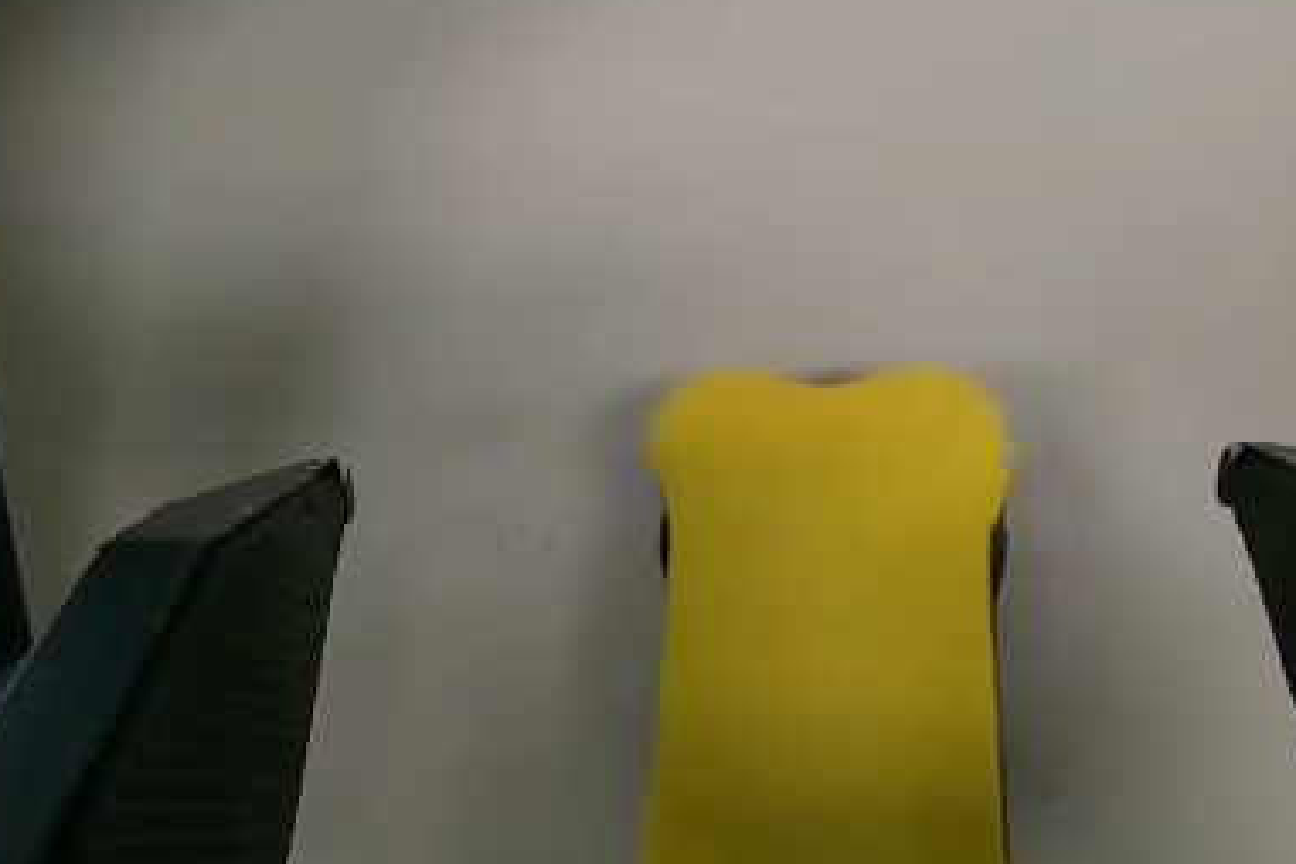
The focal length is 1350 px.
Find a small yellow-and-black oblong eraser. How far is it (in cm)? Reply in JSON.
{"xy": [828, 739], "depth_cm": 11.9}
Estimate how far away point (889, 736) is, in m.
0.118
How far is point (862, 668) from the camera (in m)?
0.120
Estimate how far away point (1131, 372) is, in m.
0.141
